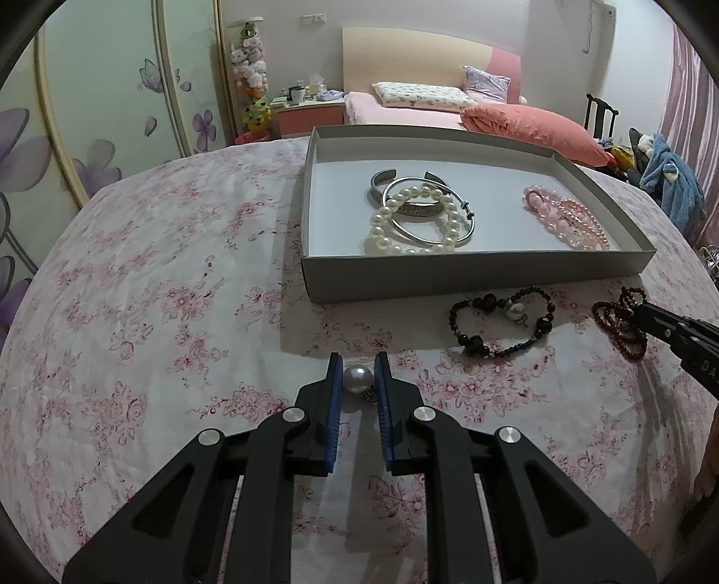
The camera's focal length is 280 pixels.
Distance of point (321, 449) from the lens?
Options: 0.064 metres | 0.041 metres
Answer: 0.064 metres
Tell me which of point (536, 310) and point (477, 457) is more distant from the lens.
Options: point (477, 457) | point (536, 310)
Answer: point (536, 310)
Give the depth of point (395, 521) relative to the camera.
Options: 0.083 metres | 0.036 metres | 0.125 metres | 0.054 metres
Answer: 0.083 metres
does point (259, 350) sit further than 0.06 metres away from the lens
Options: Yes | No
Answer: Yes
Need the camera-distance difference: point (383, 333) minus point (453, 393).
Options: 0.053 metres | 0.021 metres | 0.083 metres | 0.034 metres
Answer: 0.021 metres
